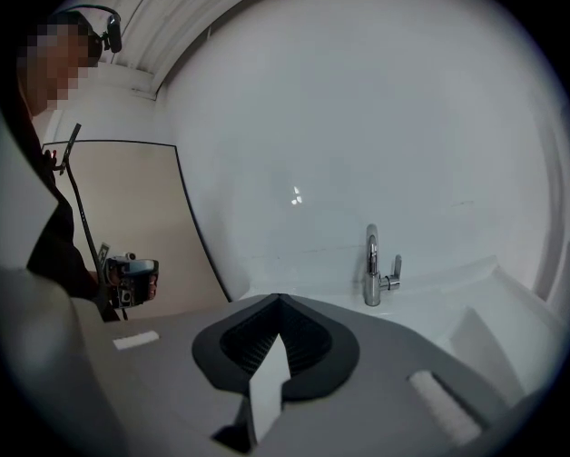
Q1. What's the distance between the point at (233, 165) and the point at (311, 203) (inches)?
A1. 15.3 in

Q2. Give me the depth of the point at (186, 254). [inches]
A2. 25.3 in

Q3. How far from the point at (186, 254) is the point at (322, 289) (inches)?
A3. 27.5 in

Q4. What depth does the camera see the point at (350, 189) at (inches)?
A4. 15.5 in

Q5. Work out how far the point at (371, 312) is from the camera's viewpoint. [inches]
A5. 13.6 in

